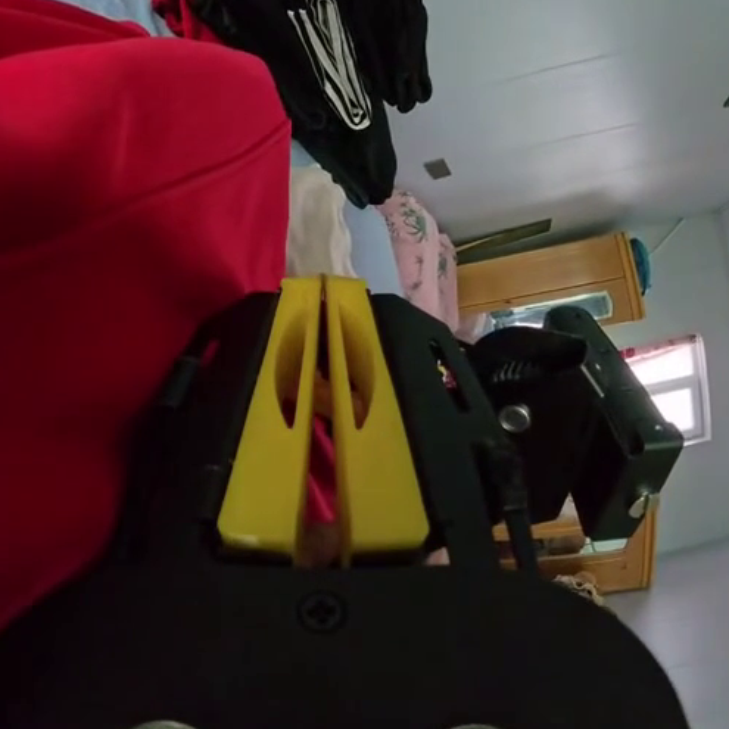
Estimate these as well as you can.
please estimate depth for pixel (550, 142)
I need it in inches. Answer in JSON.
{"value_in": 53.0}
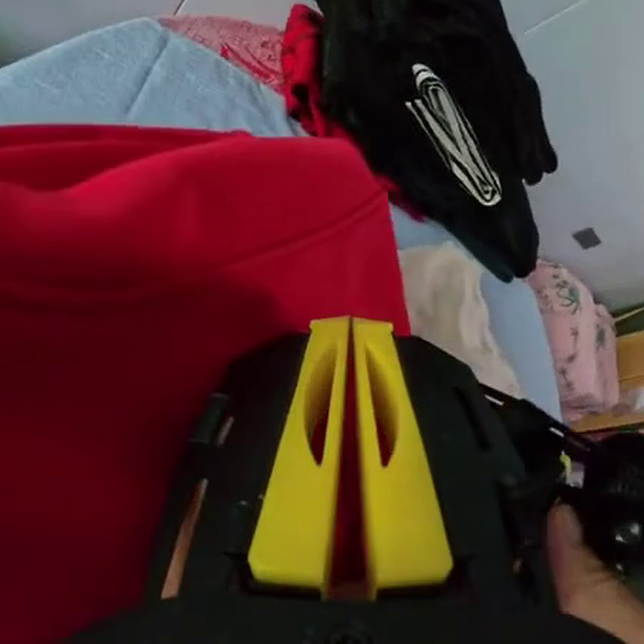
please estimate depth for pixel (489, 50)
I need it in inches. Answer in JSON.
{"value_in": 15.4}
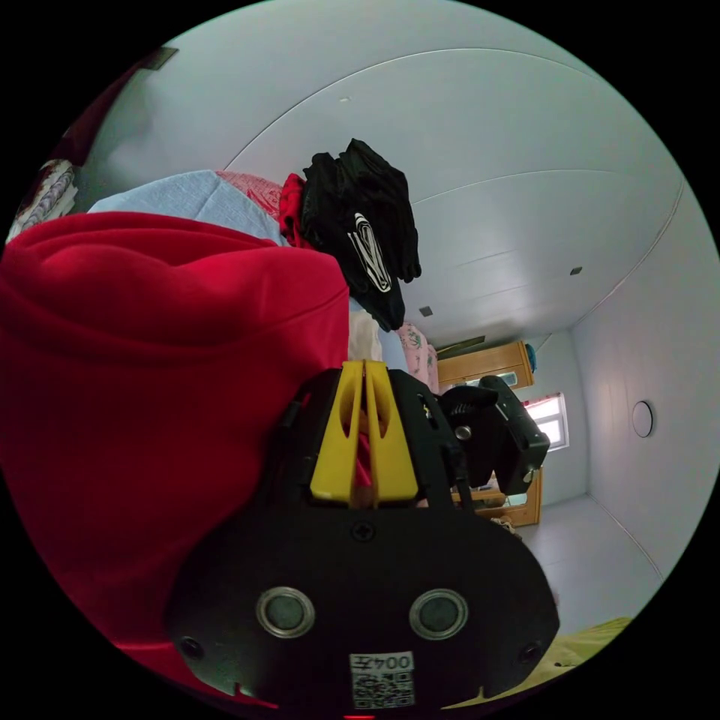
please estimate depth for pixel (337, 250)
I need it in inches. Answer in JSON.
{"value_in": 19.8}
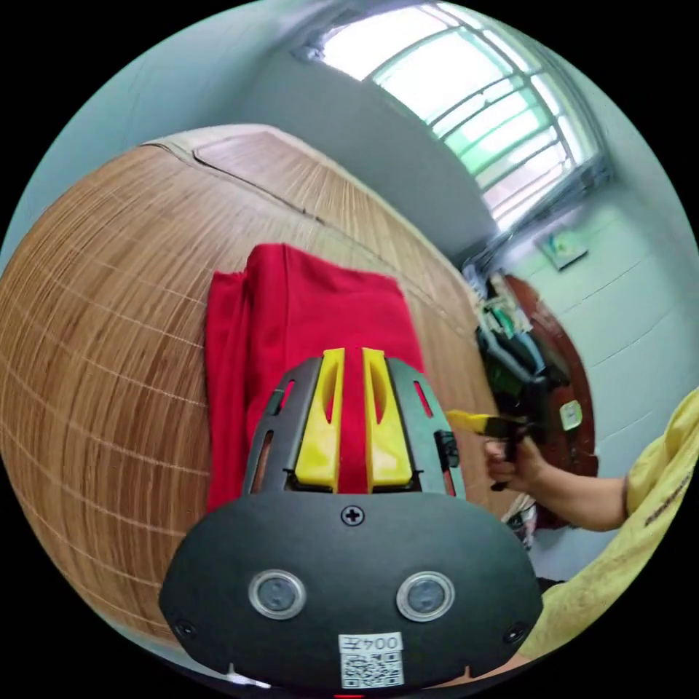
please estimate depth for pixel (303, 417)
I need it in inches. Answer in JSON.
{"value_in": 3.2}
